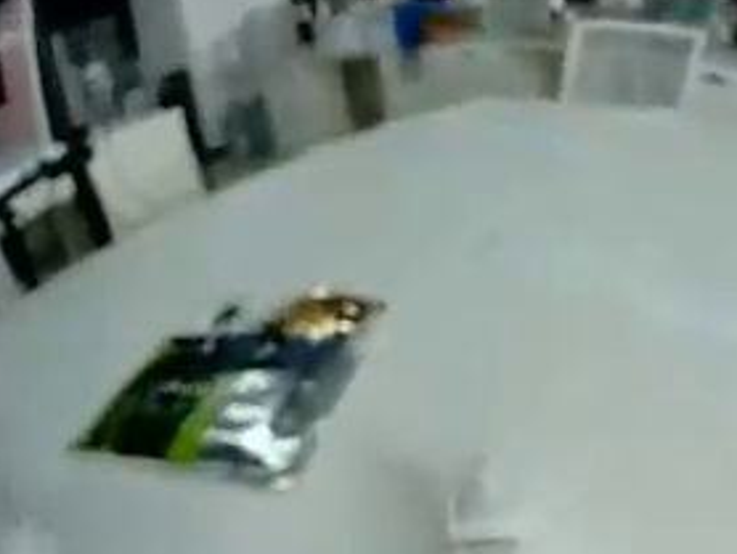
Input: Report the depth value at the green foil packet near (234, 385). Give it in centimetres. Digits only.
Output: 30.8
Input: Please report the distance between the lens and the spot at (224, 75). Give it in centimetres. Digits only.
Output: 418.4
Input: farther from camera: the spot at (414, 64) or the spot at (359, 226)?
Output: spot at (414, 64)
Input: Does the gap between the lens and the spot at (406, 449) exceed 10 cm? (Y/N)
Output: Y.
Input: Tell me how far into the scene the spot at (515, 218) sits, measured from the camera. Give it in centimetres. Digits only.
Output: 45.7
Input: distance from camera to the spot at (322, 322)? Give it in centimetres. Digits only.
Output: 35.4
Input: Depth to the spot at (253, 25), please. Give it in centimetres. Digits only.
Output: 381.2
